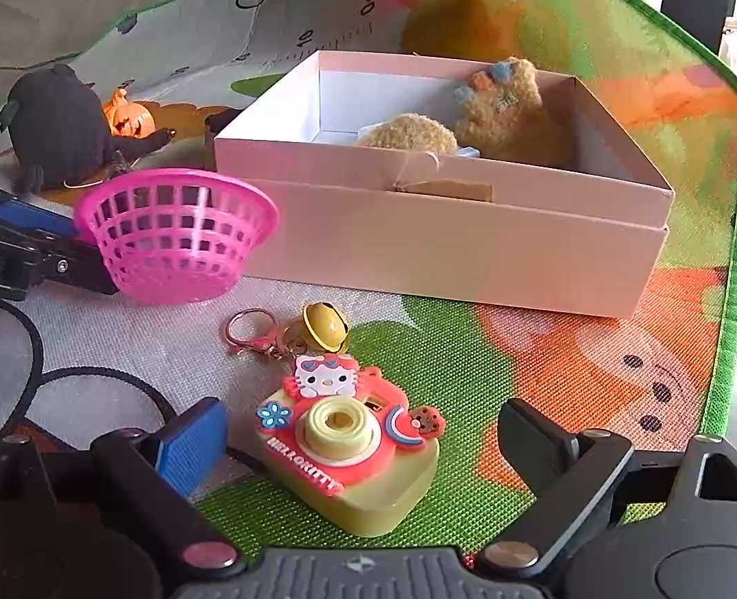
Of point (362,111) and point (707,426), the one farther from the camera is point (362,111).
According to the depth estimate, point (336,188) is 20.1 cm from the camera.
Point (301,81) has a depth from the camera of 31.2 cm.
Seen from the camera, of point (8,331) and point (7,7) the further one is point (7,7).
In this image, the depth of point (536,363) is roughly 20.2 cm.
